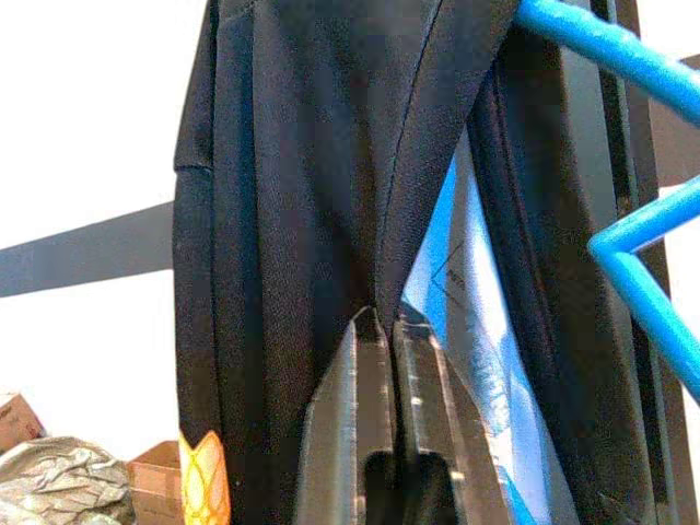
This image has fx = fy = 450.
> closest to cam between point (558,252) and point (317,440)?
Point (317,440).
> What's the camera-distance offset of point (481,152) beyond point (381,275)? [meters]
Approximately 0.026 m.
> For this image, determine the depth of point (310,72). [meters]
Approximately 0.117 m.
> Quick check: how far is point (310,72) from point (391,366)? [meters]
Approximately 0.082 m.
> Depth estimate for point (391,366), please. [meters]
Approximately 0.075 m.
> Using depth, how far is point (369,34) from point (317,440)? [meters]
Approximately 0.091 m.
> Is point (369,34) out past 0.047 m from the camera?
Yes.
